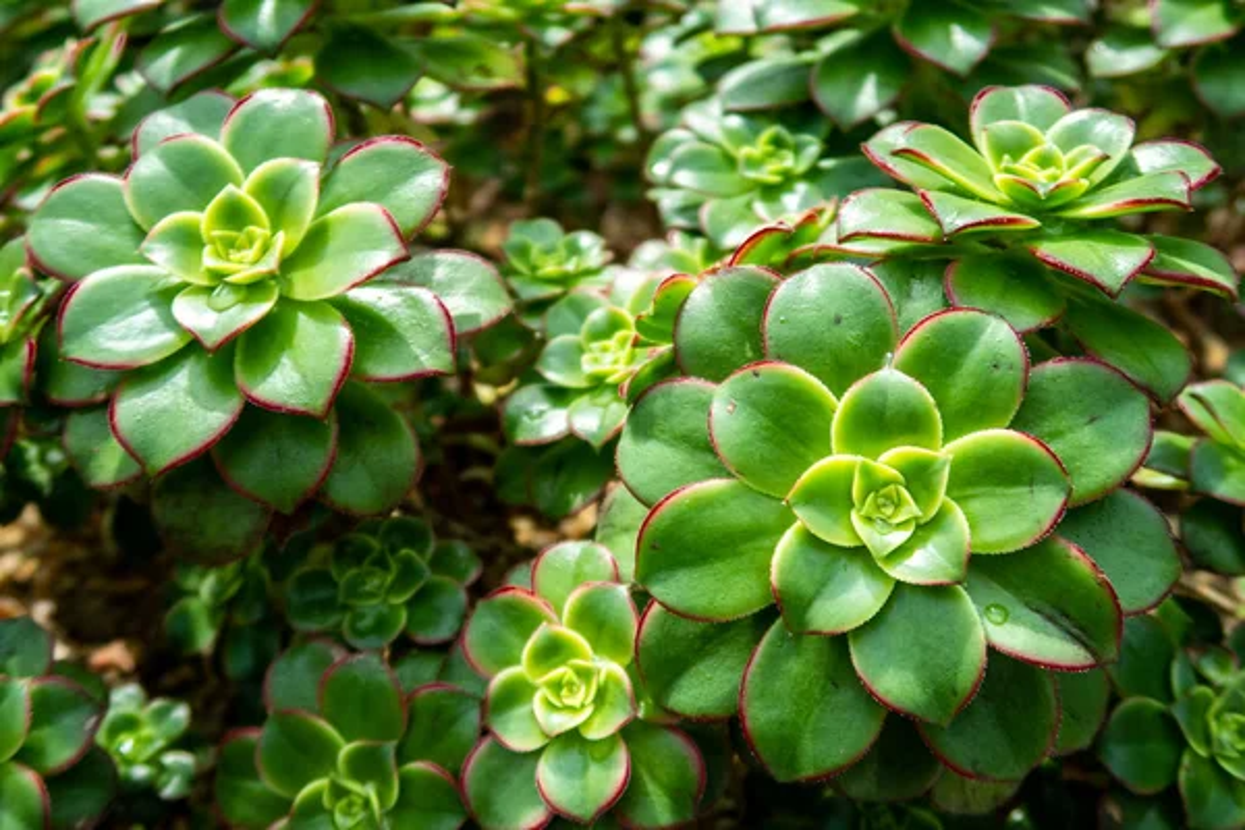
| distance from camera to the green leaf at (806, 706) | 37 cm |
| depth of the small succulent rosette at (882, 530) | 37 cm |
| the point at (1202, 21) depth (from camera) | 50 cm |
| the point at (469, 295) depth from viewpoint | 44 cm |
| depth reading for the point at (1011, 482) | 37 cm |
| camera range to the point at (785, 538) | 37 cm |
